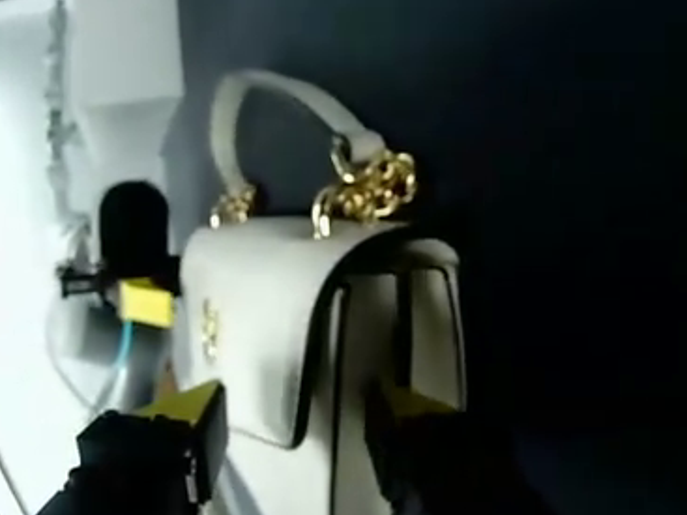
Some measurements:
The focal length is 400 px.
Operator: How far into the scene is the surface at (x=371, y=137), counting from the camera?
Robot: About 5.1 inches.
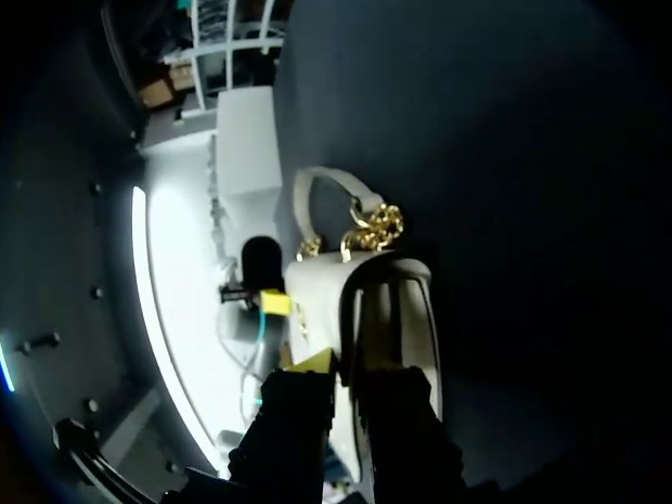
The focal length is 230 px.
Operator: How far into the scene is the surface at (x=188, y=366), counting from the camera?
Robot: About 90.2 inches.
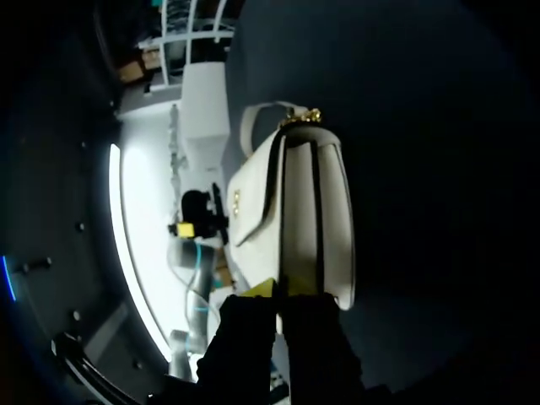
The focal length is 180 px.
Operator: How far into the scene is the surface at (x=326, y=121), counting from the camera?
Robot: About 4.8 inches.
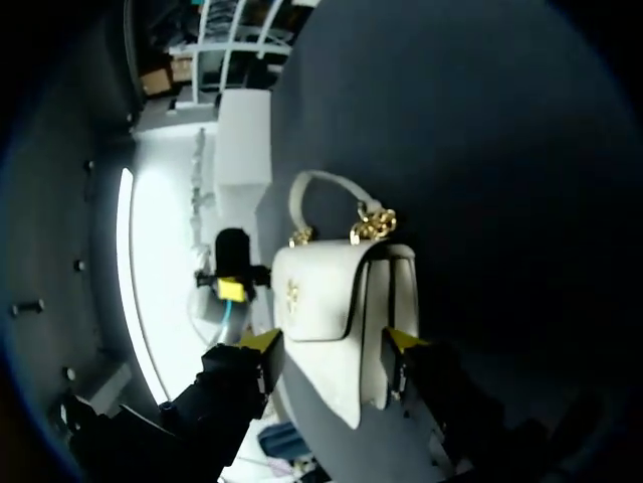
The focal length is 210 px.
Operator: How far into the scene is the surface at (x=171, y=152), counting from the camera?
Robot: About 88.3 inches.
